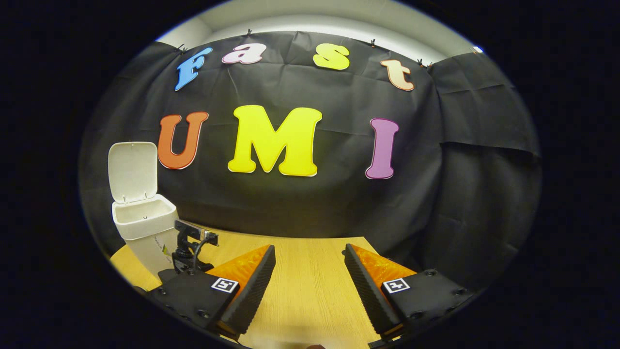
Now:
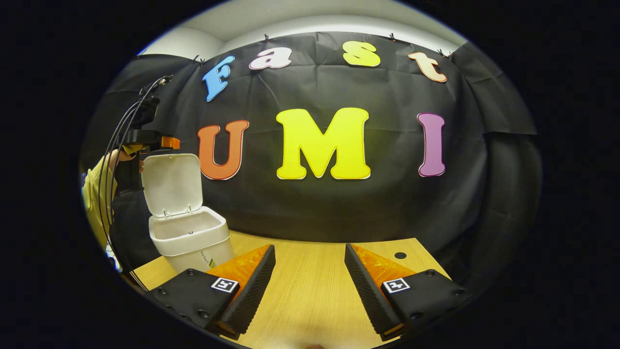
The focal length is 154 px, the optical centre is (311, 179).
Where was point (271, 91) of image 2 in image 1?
[235, 86]
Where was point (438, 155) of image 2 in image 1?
[387, 159]
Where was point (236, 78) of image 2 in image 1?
[207, 70]
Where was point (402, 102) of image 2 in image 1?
[359, 106]
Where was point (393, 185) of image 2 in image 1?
[338, 184]
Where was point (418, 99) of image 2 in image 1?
[377, 104]
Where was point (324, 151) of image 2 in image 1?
[274, 148]
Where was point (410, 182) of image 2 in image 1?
[356, 183]
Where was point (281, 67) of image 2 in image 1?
[250, 63]
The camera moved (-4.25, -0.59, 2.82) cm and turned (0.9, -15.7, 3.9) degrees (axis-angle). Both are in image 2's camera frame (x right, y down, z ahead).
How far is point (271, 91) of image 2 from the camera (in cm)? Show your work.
Match in image 1: (235, 86)
Lens distortion: too large to triangulate
Depth: about 57.4 cm
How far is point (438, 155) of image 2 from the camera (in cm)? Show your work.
Match in image 1: (387, 159)
Lens distortion: too large to triangulate
Depth: about 48.1 cm
